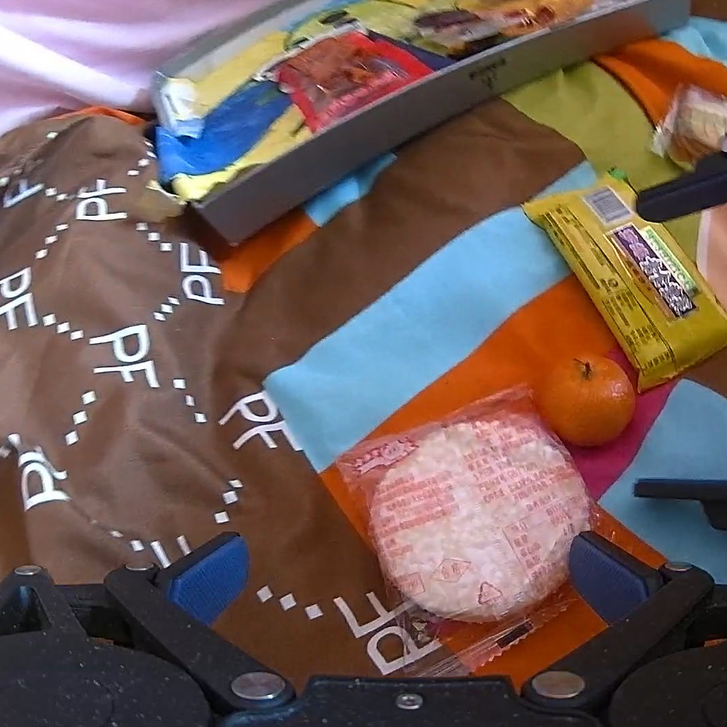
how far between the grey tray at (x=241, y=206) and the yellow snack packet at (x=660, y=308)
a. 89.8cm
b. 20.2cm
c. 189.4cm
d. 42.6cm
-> b
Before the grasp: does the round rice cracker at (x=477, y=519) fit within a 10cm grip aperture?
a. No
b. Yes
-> b
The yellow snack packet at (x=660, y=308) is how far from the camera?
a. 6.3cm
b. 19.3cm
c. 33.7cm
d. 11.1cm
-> b
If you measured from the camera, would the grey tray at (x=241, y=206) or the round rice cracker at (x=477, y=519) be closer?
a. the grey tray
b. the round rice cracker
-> b
